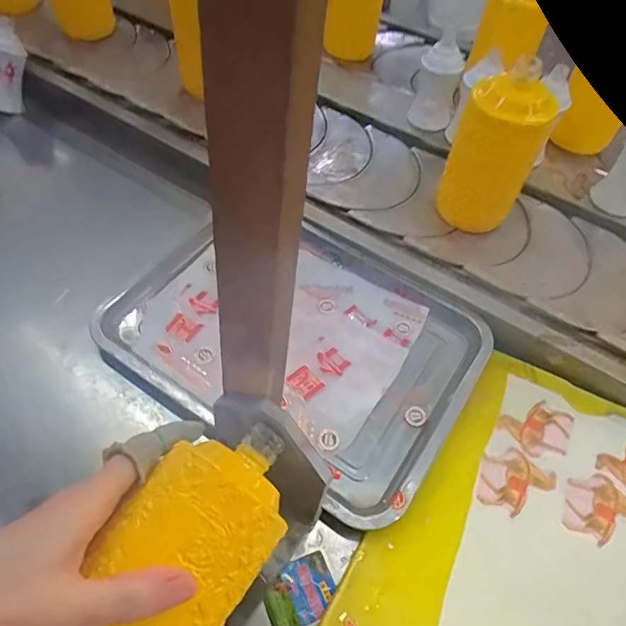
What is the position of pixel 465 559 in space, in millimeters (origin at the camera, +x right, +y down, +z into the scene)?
(121, 195, 390)

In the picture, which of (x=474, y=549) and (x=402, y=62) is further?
(x=402, y=62)

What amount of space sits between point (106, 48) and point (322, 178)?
1.723ft

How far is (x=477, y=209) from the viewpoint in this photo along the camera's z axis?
1.919ft

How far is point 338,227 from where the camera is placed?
578mm

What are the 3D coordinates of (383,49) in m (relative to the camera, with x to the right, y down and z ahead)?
(0.126, -0.469, 0.881)

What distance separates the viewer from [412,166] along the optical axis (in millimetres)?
671

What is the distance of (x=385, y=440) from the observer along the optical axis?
0.450m

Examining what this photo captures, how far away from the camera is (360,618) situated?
1.188 feet

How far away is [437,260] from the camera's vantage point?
0.576 metres

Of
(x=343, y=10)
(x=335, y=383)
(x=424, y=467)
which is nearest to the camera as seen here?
(x=424, y=467)

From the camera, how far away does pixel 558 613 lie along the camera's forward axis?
0.375m

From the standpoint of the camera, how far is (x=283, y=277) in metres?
0.251

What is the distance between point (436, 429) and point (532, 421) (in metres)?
0.104

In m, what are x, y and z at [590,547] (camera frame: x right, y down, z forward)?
(0.227, 0.192, 0.404)

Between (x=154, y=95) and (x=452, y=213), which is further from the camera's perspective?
(x=154, y=95)

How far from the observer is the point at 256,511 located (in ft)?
0.898

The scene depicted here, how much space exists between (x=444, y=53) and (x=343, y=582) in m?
0.637

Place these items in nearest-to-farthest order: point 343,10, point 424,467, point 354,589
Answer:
1. point 354,589
2. point 424,467
3. point 343,10

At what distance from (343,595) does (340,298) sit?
0.931 ft

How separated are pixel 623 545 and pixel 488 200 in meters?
0.367

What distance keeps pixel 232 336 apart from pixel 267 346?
27 millimetres
